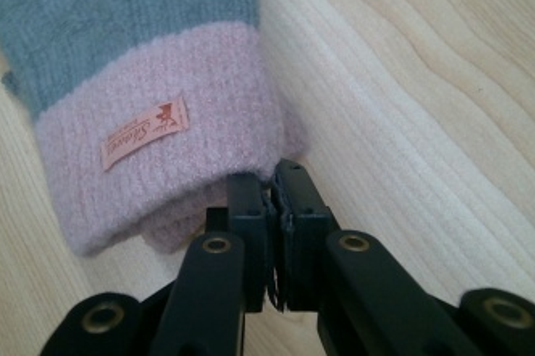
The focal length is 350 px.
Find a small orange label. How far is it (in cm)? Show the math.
Location: (161, 121)
Endpoints: (101, 153), (186, 110)
Size in pixels = sqrt((186 - 101)^2 + (153 - 110)^2) = 95 px
Real size: about 2.7 cm
Depth = focal length * real size / size in pixels = 350 * 2.7 / 95 = 9.9 cm
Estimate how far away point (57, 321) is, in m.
0.146
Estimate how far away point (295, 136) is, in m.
0.154
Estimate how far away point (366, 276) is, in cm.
6.2
